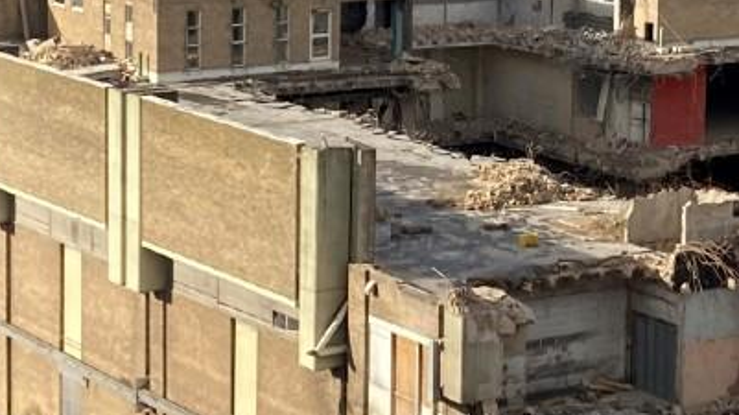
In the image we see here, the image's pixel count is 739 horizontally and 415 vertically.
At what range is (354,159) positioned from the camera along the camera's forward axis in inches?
1549

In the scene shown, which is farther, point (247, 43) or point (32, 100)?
point (247, 43)

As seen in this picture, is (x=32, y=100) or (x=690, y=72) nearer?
(x=32, y=100)

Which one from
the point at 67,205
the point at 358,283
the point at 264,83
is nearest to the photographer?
the point at 358,283

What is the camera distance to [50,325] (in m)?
50.0

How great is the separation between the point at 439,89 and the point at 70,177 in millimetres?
17694

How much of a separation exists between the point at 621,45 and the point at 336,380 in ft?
87.4

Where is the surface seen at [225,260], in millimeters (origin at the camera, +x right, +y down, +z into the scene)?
(-2439, 908, 42398)

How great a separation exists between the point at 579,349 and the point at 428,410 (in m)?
4.70

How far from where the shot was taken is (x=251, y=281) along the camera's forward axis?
4163 cm

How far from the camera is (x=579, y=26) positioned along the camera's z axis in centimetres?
6734

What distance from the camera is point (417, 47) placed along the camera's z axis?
66063 mm

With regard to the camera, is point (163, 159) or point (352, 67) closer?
point (163, 159)

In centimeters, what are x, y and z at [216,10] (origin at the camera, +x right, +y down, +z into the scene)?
(-357, -461, 5826)

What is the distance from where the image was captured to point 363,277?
3896cm

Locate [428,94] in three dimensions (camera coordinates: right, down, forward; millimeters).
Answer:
(1524, -2905, 64179)

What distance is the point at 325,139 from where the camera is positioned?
4368 centimetres

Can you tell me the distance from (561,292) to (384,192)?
6.26 metres

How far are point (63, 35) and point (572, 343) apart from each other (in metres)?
24.0

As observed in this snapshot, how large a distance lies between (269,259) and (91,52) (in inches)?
776

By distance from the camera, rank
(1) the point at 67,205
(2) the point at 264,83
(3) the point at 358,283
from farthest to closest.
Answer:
(2) the point at 264,83
(1) the point at 67,205
(3) the point at 358,283

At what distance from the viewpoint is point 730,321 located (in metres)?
41.1

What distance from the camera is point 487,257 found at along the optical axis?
41489 mm
